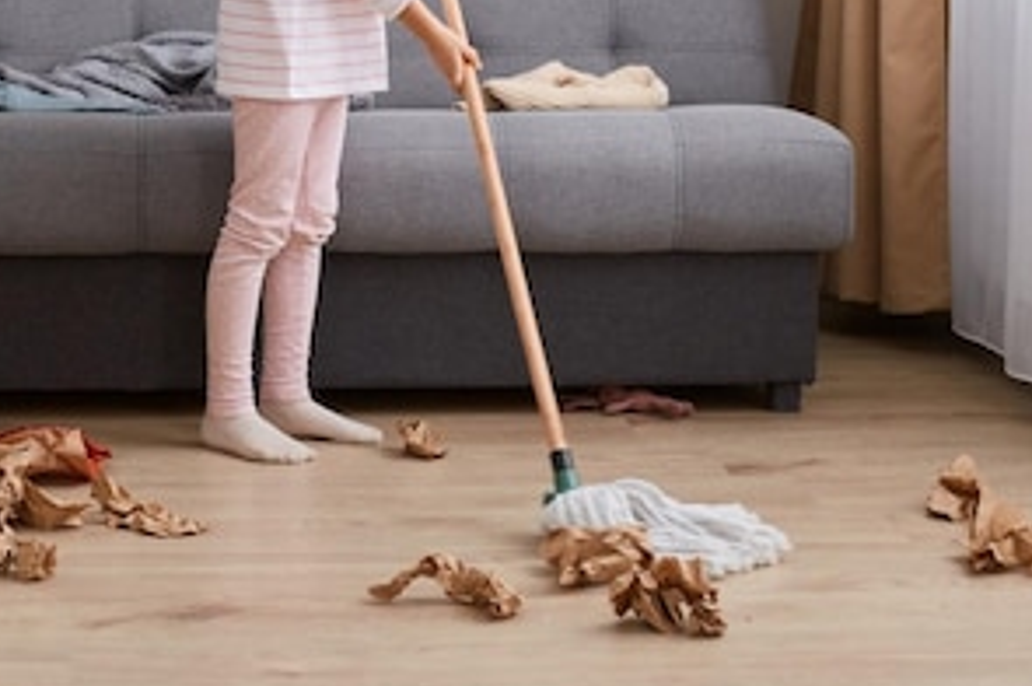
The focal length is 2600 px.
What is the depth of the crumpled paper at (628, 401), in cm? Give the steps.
Edges: (562, 397), (696, 407)
Actual span: about 20.0 cm
Span in pixels = sqrt((696 - 562)^2 + (407 - 397)^2) = 134 px
Distance from the camera = focal length * actual span / span in pixels = 2600 * 20.0 / 134 = 388.1 cm
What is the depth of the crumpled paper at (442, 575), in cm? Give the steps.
Edges: (369, 588), (520, 611)
Actual span: about 17.2 cm
Span in pixels = sqrt((520 - 369)^2 + (611 - 588)^2) = 153 px
Distance from the camera = focal length * actual span / span in pixels = 2600 * 17.2 / 153 = 292.3 cm
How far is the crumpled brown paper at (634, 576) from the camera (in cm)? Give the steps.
Edges: (542, 545), (727, 626)
Actual span: about 22.4 cm
Span in pixels = sqrt((727 - 542)^2 + (626 - 545)^2) = 202 px
Distance from the camera = focal length * actual span / span in pixels = 2600 * 22.4 / 202 = 288.3 cm
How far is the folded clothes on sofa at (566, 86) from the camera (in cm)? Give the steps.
Edges: (484, 87), (667, 84)
Actual span: about 29.0 cm
Span in pixels = sqrt((667 - 484)^2 + (87 - 84)^2) = 183 px
Distance from the camera = focal length * actual span / span in pixels = 2600 * 29.0 / 183 = 412.0 cm
